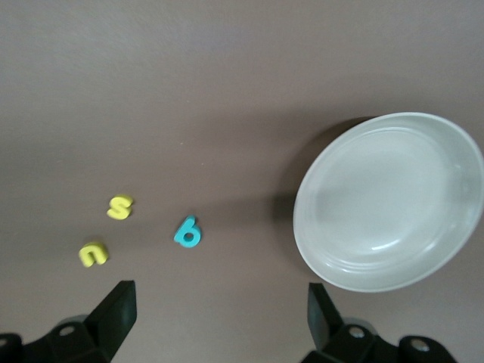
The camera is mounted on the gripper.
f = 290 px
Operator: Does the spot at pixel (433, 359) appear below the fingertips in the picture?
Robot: yes
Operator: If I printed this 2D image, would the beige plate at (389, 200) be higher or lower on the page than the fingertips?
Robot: higher
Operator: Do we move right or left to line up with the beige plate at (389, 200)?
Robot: right
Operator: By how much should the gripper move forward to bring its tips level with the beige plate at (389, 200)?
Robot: 151 millimetres
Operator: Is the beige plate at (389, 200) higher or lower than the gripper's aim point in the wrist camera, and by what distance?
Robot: 23 millimetres up
